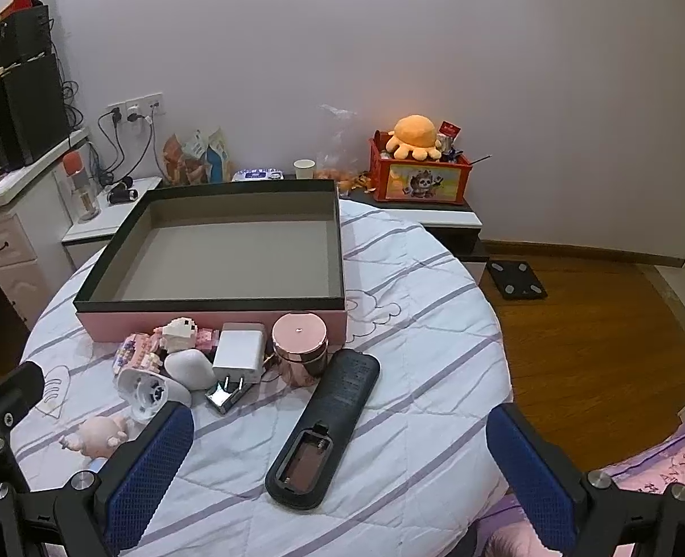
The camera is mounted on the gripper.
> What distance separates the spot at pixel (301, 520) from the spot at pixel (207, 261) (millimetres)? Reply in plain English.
The distance is about 302 mm.
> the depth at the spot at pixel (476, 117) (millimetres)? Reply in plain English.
1139 mm, roughly.
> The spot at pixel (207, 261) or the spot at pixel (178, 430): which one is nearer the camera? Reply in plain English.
That's the spot at pixel (178, 430).
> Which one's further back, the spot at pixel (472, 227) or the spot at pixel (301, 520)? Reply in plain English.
That's the spot at pixel (472, 227).
